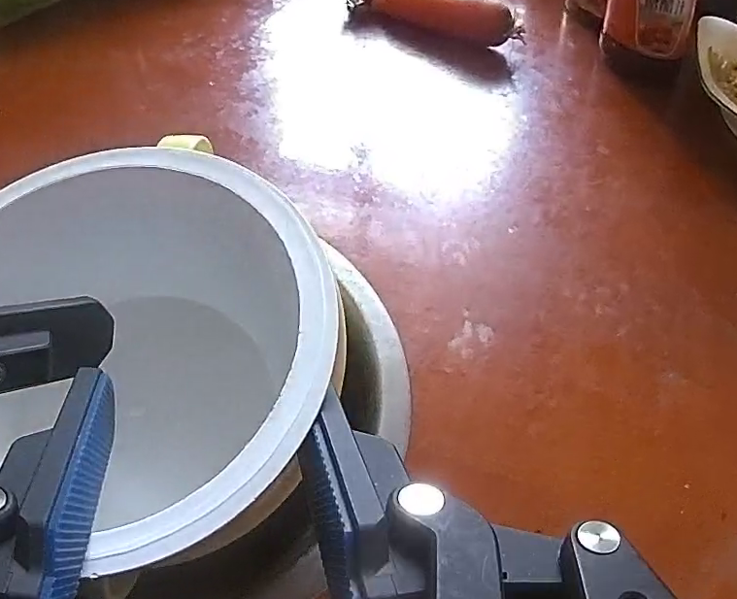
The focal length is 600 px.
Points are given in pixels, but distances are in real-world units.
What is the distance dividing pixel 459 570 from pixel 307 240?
7.8 cm

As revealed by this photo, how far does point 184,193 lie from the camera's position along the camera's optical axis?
14.5 centimetres

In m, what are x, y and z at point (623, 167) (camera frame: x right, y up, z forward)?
(0.139, 0.064, 0.293)

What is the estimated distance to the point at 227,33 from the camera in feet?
1.201

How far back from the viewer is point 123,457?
0.144m

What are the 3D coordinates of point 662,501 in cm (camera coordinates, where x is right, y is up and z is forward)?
(10.5, -7.0, 18.2)

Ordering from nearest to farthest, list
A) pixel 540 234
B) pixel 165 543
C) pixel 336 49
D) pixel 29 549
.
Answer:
pixel 29 549 → pixel 165 543 → pixel 540 234 → pixel 336 49

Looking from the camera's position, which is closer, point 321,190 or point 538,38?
point 321,190

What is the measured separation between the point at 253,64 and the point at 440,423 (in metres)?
0.249

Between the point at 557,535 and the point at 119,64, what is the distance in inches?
13.98

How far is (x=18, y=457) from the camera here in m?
0.083

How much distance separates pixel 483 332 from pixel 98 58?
0.302 metres

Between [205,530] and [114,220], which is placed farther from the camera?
[114,220]

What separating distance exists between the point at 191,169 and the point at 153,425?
0.068 m

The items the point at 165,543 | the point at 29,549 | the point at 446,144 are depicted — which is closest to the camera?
the point at 29,549

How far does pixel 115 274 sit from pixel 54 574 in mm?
106

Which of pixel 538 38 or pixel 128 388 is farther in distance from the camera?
pixel 538 38

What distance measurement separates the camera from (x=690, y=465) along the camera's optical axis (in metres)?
0.190

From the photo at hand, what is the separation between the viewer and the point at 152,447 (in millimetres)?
146

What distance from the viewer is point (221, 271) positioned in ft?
0.506

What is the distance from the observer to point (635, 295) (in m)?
0.239

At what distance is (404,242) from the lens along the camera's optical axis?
25.1 centimetres

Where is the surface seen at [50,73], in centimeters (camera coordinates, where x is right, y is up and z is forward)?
(-20.4, 14.8, 33.2)
